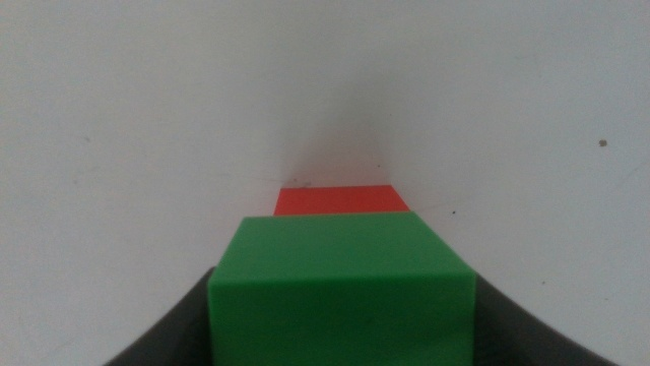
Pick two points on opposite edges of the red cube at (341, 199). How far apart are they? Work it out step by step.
Physical size ≈ 5.1 cm
Edge pixels: (277, 202), (401, 198)
Size in the image = √((401 − 277)² + (202 − 198)²) = 124 px
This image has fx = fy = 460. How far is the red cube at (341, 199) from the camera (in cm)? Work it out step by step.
Depth = focal length × physical size / size in the image = 460 × 5.1 / 124 = 18.9 cm
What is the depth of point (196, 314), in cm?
9.2
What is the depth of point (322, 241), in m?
0.121
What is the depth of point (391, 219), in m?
0.150
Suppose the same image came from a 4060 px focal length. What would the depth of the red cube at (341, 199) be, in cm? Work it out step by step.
Depth = focal length × physical size / size in the image = 4060 × 5.1 / 124 = 167.0 cm
